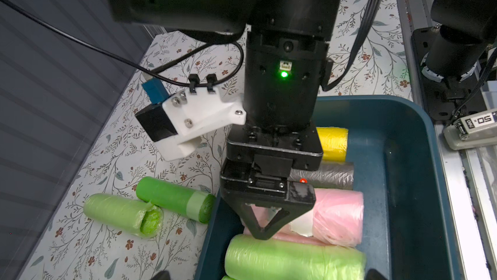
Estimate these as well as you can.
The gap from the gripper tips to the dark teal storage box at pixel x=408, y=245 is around 0.215 meters.
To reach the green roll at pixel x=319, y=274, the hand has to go right.
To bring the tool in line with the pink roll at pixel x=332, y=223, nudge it right.
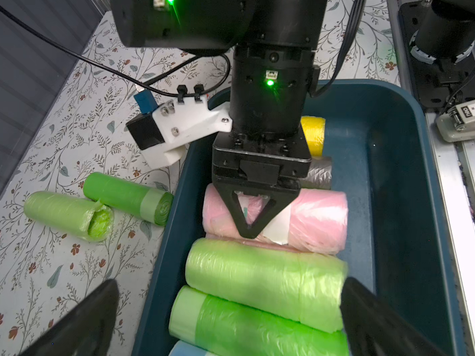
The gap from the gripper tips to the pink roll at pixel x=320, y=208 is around 0.127 meters.
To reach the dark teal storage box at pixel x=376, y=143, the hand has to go right.
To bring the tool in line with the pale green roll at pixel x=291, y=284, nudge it right.
